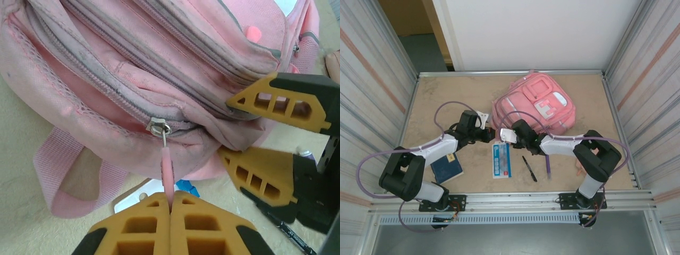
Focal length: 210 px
Compute the depth of the small silver metal slider at (159, 127) in camera coordinates. (in cm) Roughly is fine. Answer in a sentence. From where the picture was taken, the small silver metal slider at (159, 127) is about 11 cm away.
distance camera pixel (237, 102)
(in cm) Roughly is fine. Tell me briefly. Pixel (237, 102) sits 15 cm from the camera.
How much further from the camera does pixel (313, 236) appear to be than pixel (103, 123), in cm? Roughly is fine. Answer in a sentence. Pixel (313, 236) is farther from the camera than pixel (103, 123) by 15 cm.
Compute the depth of pixel (123, 144) in camera coordinates. (in cm) Roughly is fine. Tell me briefly. Pixel (123, 144) appears at a camera distance of 12 cm.
